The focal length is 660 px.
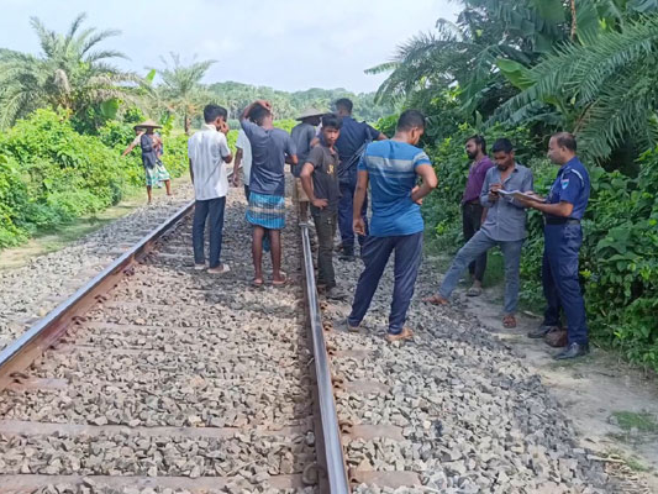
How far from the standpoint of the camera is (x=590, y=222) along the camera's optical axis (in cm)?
622

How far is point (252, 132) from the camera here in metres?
6.74

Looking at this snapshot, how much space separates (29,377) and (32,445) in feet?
3.14

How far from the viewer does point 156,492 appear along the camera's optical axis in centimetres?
307

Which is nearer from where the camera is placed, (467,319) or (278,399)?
(278,399)

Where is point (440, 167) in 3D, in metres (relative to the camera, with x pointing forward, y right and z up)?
(12.32, 2.08, 1.49)

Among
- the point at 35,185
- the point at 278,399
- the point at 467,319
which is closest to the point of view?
the point at 278,399

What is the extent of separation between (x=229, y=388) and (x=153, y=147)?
34.2 ft

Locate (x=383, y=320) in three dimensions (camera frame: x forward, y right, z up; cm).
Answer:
(589, 49, -66)

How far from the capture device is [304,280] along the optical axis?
22.9 ft

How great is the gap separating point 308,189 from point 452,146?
23.8ft

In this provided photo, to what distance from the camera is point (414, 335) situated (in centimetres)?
553

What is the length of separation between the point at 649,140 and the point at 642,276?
11.4ft

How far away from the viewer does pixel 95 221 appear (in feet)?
38.3

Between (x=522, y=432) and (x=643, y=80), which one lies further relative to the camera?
(x=643, y=80)

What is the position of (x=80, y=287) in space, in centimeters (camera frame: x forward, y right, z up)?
(639, -244, -39)

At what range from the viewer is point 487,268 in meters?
7.92

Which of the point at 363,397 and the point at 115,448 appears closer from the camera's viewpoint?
the point at 115,448

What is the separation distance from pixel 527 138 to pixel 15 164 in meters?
8.49

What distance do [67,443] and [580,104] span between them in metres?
7.27

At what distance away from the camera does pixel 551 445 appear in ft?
12.2

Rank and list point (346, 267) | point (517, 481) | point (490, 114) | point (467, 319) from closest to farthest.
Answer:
point (517, 481)
point (467, 319)
point (346, 267)
point (490, 114)

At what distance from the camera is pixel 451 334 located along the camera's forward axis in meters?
5.67
